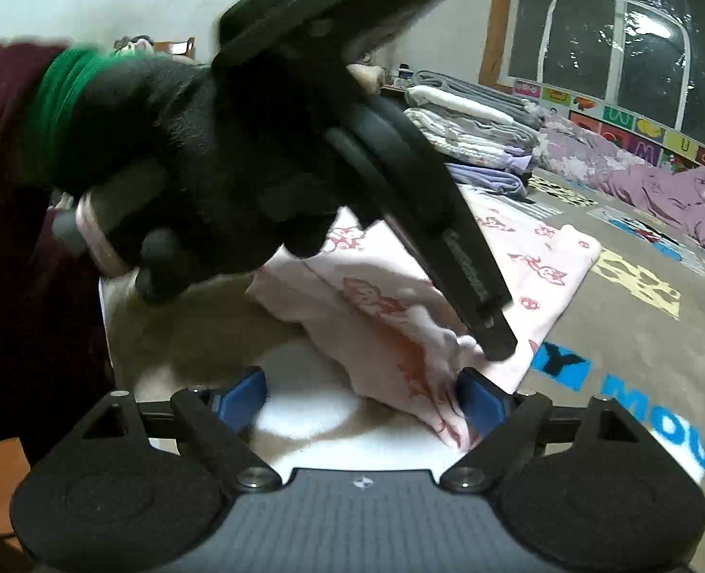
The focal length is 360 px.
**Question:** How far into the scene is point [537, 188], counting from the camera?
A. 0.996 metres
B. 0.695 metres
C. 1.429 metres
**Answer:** B.

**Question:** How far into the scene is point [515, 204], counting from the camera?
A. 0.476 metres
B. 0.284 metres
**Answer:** A.

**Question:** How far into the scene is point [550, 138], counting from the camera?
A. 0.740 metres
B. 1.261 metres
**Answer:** B.

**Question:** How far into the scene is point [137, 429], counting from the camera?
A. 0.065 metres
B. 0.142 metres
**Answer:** A.

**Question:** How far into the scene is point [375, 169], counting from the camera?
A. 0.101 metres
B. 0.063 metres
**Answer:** A.

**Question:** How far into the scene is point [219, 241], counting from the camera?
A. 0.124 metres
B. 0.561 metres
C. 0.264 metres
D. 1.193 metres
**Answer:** A.

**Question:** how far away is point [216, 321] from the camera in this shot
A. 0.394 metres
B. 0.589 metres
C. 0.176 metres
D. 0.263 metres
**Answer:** C.

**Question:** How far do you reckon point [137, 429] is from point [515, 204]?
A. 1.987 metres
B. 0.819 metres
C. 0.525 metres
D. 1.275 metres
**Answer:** C.

